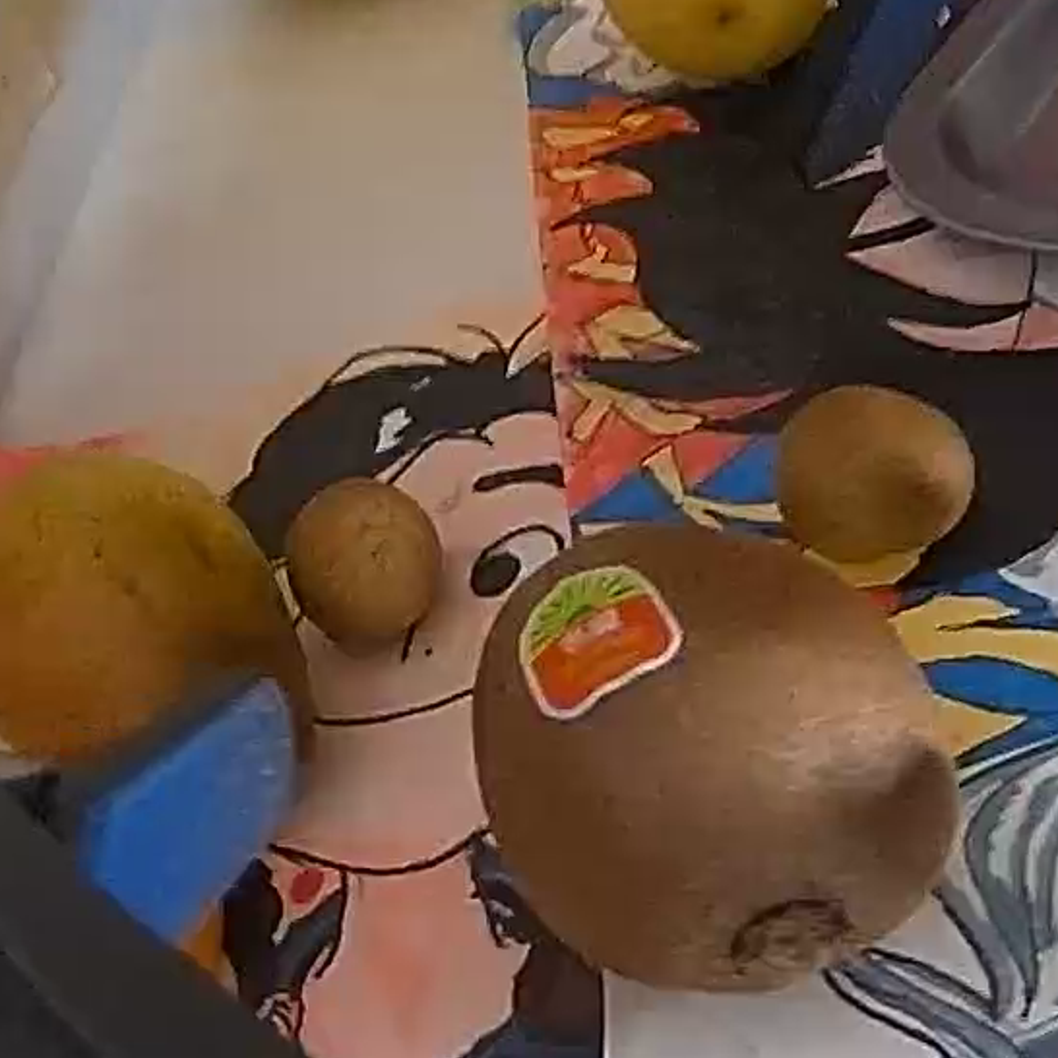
Centring the round brown fruit located at <706, 733> horizontally in the frame: does it need to travel right or left? -> left
Looking at this image, is the round brown fruit located at <706, 733> too wide for a gripper whose fingers open to 9 centimetres? -> no
